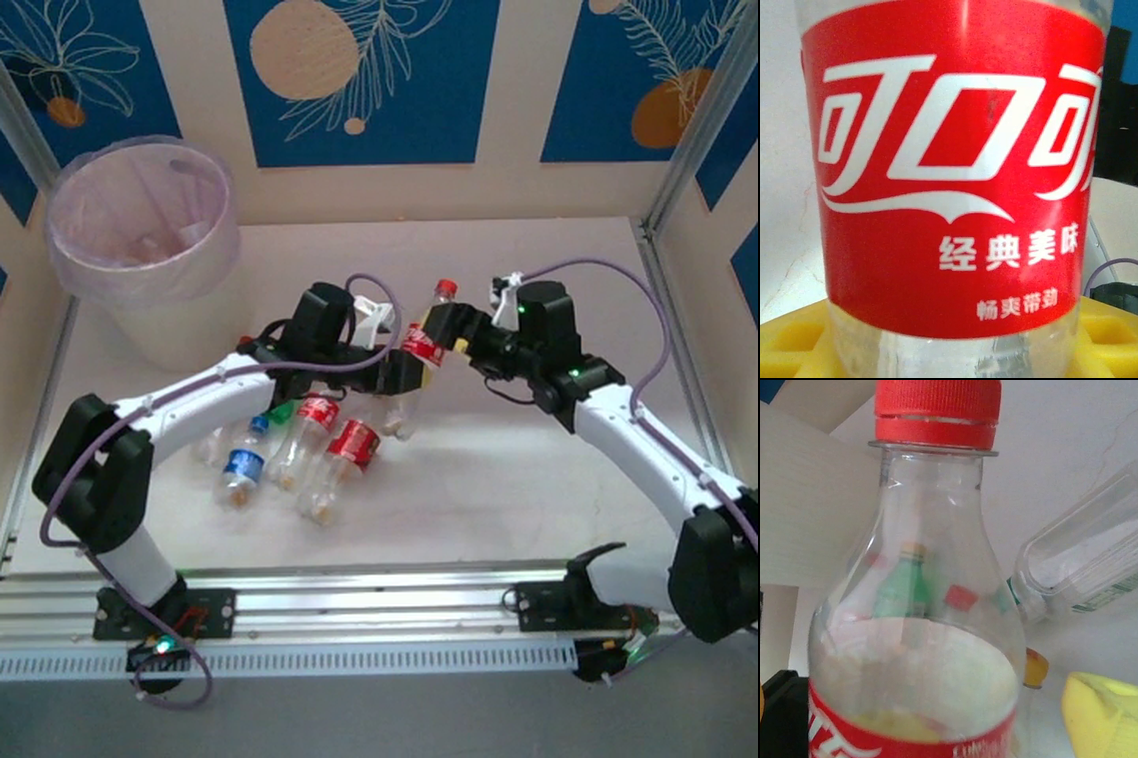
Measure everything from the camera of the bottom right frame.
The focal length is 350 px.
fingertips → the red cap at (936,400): 0.073 m
